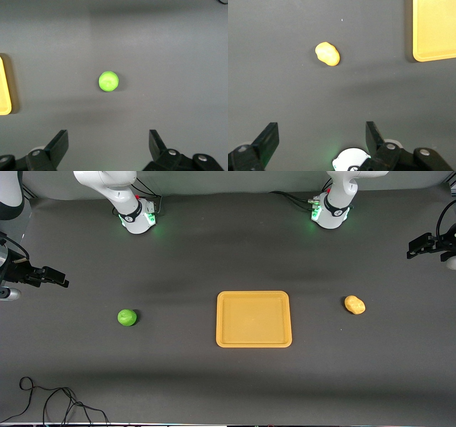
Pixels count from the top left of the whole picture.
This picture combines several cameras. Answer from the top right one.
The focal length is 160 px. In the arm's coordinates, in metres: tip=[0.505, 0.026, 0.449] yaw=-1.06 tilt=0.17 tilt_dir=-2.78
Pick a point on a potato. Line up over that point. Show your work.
Potato: at (327, 53)
Going straight down, the gripper lands at: (332, 59)
Error right in the image ≈ -0.016 m
Error up in the image ≈ 0.021 m
Image right, in the arm's axes = (cos(yaw), sin(yaw)) = (cos(-1.06), sin(-1.06)) = (0.489, -0.872)
Image up, in the arm's axes = (-sin(yaw), cos(yaw)) = (0.872, 0.489)
Move = error right × image right + error up × image up = -0.016 × (0.489, -0.872) + 0.021 × (0.872, 0.489) = (0.010, 0.024) m
New position = tip + move = (0.505, 0.026) + (0.010, 0.024) = (0.515, 0.050) m
Length of the move = √(0.010² + 0.024²) = 0.026 m
Lined up before the move (within 0.02 m)? 0.026 ≥ 0.02, so no
